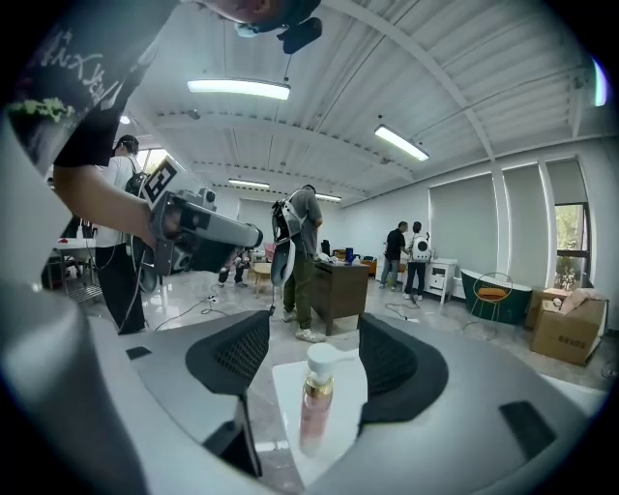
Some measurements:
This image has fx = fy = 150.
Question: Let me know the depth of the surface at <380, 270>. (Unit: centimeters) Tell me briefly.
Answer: Maybe 393 cm.

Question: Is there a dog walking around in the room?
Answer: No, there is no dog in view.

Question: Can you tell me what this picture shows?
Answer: A fisheye view past a gripper's jaws shows a pink bottle with a white cap in front, with several people standing around a bright room with a white ceiling and long lights.

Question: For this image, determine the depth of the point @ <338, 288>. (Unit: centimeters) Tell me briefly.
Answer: It's 143 cm away.

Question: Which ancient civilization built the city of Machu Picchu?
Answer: The Inca civilization built Machu Picchu.

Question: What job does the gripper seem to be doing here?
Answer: Picking up or placing a bottle

